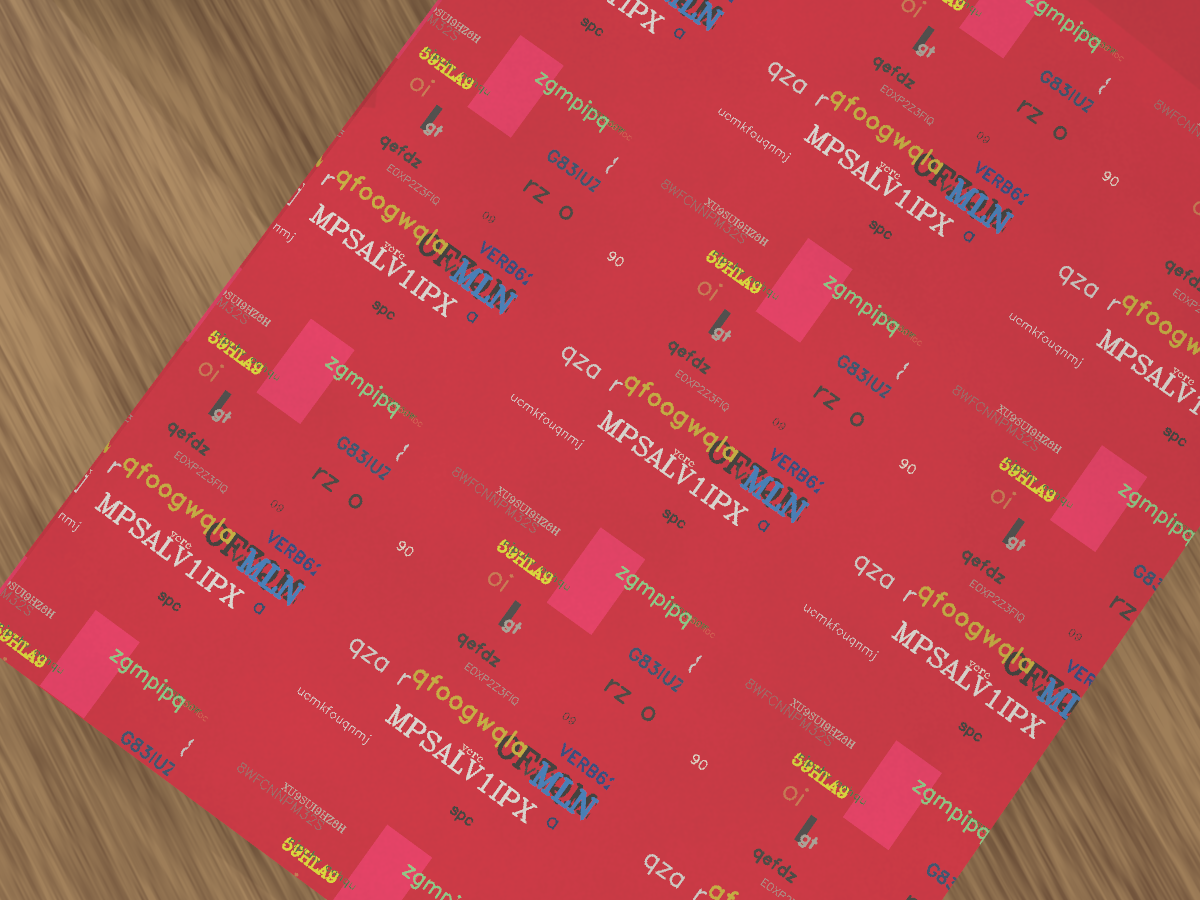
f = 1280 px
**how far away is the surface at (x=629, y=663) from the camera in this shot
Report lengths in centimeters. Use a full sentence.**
From where the picture was taken, the surface at (x=629, y=663) is about 22.3 cm away.

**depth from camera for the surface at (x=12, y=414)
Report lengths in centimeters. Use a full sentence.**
The surface at (x=12, y=414) sits 24.7 cm from the camera.

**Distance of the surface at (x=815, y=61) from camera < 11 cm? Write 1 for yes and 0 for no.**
0

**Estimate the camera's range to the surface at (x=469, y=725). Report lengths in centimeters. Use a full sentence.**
The estimated depth of the surface at (x=469, y=725) from the camera is 22.2 cm.

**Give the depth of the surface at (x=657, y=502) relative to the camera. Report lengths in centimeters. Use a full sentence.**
Relative to the camera, the surface at (x=657, y=502) sits at a depth of 22.5 cm.

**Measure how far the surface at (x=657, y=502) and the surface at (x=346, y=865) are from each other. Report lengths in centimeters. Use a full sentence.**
The distance separating the surface at (x=657, y=502) and the surface at (x=346, y=865) is roughly 8.3 cm.

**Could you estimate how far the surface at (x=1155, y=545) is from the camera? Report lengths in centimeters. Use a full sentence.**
Looking through the camera, the surface at (x=1155, y=545) is about 22.4 cm away.

